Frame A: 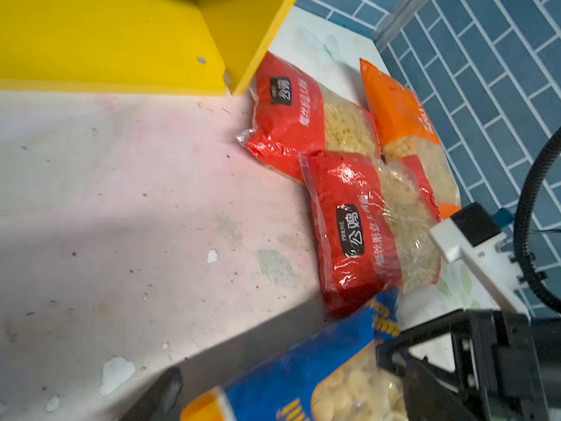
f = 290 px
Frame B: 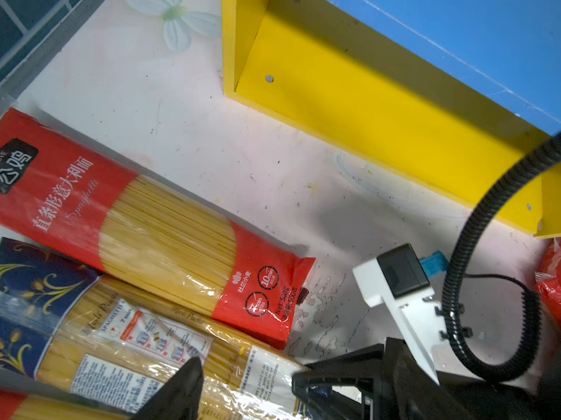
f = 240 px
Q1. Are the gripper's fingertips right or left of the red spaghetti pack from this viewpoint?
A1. right

